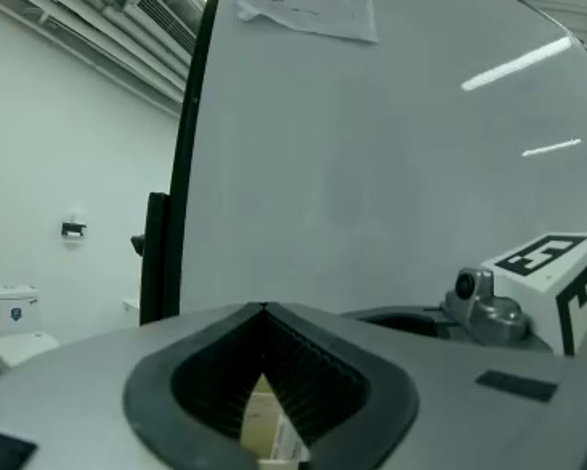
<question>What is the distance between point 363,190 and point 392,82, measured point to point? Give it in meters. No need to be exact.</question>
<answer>0.15 meters</answer>
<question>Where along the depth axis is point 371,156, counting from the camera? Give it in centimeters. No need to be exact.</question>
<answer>26 centimeters</answer>
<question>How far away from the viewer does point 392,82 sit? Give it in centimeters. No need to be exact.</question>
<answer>27 centimeters</answer>
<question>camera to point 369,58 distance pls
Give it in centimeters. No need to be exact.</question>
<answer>26 centimeters</answer>
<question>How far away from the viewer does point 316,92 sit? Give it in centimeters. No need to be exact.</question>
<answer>25 centimeters</answer>
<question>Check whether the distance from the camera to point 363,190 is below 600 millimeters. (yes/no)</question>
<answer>yes</answer>
